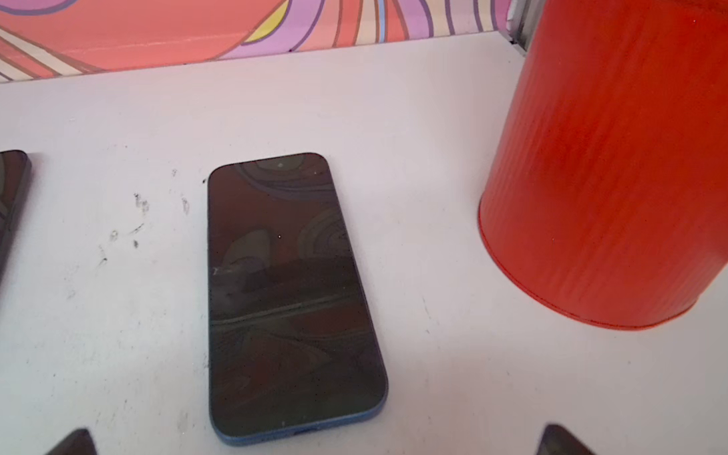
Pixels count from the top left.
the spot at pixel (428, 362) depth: 20.3 cm
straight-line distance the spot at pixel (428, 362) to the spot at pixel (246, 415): 8.0 cm
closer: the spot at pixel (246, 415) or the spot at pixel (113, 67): the spot at pixel (246, 415)
